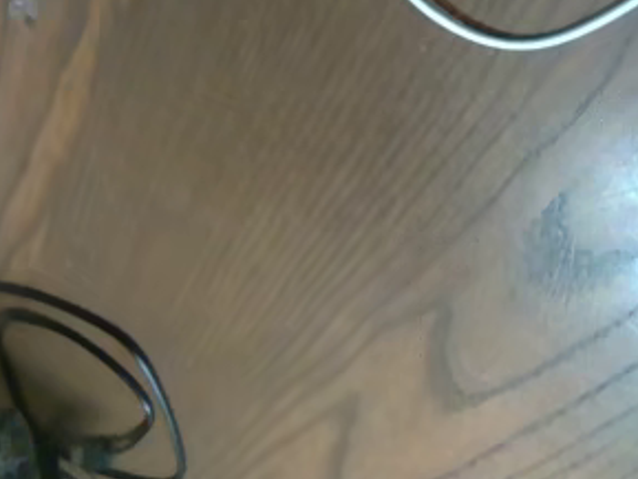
- Say the depth of the surface at 277,65. (in meters) Answer in JSON.
- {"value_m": 0.276}
- Is the surface at 272,378 at less than 0.2 m from the camera? Answer in JSON.
- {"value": false}
- Can you tell how far the surface at 5,5 is from the camera? (in meters) Answer in JSON.
- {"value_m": 0.317}
